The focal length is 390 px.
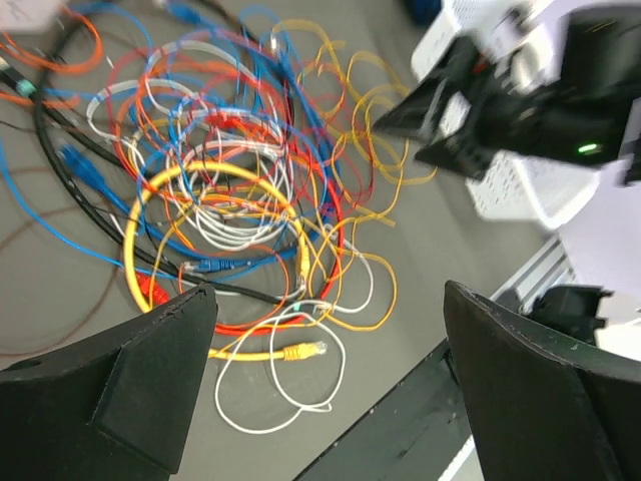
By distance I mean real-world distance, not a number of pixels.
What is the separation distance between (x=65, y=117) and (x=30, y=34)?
0.068 metres

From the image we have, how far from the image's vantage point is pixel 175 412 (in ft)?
0.364

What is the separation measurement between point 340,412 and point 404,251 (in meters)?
0.207

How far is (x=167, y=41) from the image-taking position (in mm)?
370

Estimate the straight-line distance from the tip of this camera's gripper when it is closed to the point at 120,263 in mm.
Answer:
221

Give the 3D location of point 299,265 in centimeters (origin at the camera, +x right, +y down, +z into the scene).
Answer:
(-2.5, 2.3, 37.9)

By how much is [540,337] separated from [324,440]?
33.0cm

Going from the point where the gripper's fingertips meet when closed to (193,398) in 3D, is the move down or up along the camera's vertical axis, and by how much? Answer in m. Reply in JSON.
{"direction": "down", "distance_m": 0.032}

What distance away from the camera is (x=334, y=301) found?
16.21 inches

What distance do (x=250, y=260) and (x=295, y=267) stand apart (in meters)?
0.050

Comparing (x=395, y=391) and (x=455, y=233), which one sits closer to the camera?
(x=395, y=391)

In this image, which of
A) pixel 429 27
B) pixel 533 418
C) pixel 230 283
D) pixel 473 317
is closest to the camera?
pixel 533 418

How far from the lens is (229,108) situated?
14.82 inches

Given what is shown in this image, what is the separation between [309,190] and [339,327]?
0.148m

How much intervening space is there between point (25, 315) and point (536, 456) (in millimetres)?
309

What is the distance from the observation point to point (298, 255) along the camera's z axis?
15.02 inches

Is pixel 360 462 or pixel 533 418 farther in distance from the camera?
pixel 360 462

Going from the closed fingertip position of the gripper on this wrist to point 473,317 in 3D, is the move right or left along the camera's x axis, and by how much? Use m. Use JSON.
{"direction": "right", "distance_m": 0.043}

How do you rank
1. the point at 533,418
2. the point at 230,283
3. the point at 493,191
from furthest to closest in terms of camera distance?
the point at 493,191, the point at 230,283, the point at 533,418

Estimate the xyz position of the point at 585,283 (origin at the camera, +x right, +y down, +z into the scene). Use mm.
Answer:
(490, 79, 730)

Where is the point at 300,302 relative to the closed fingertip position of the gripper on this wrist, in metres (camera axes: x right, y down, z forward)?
(-0.025, 0.039, 0.226)

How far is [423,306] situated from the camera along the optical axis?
48.9 centimetres

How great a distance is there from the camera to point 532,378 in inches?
3.27

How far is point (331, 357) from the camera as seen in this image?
395 millimetres

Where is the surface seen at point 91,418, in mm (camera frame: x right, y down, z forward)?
(-44, 33, 73)

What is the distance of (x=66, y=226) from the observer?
29.0cm

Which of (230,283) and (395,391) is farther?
(395,391)
